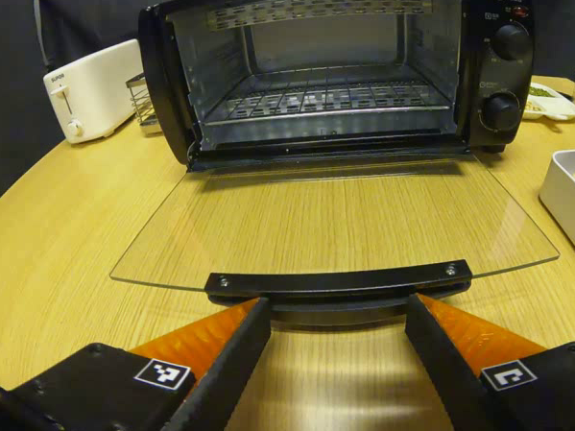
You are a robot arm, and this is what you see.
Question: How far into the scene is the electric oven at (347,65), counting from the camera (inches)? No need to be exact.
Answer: The camera is 15 inches from the electric oven at (347,65).

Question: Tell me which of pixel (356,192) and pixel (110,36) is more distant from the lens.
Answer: That's pixel (110,36).

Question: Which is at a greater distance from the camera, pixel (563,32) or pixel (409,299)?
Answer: I'd go with pixel (563,32).

